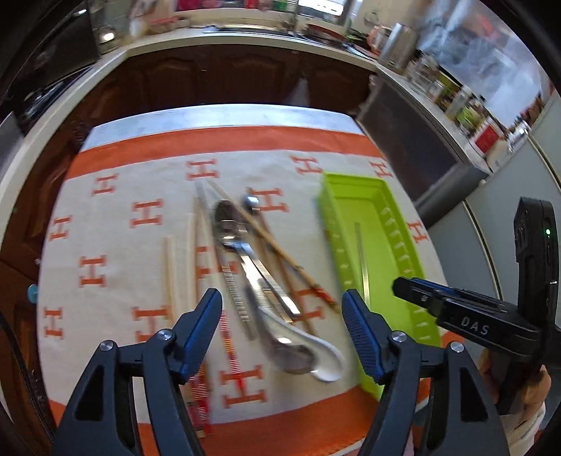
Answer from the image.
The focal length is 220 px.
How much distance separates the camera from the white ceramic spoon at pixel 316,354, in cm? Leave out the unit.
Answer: 21.8
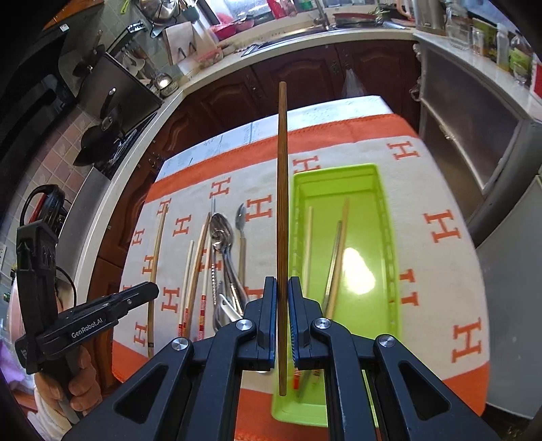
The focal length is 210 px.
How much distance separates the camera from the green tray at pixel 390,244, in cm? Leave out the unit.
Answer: 20.0
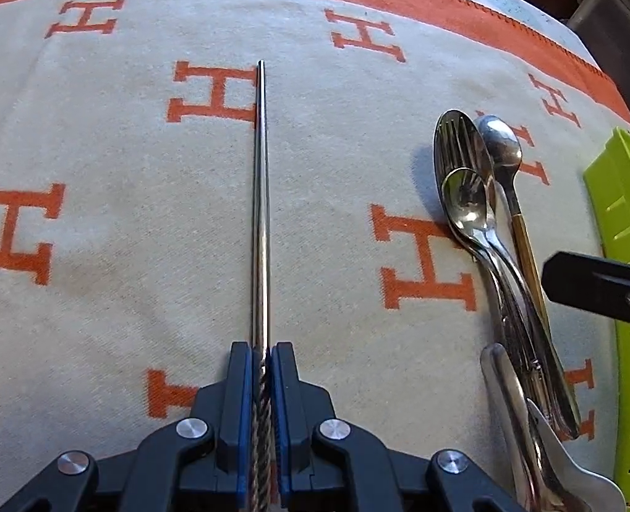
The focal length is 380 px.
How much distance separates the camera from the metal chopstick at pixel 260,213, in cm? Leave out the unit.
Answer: 14.6
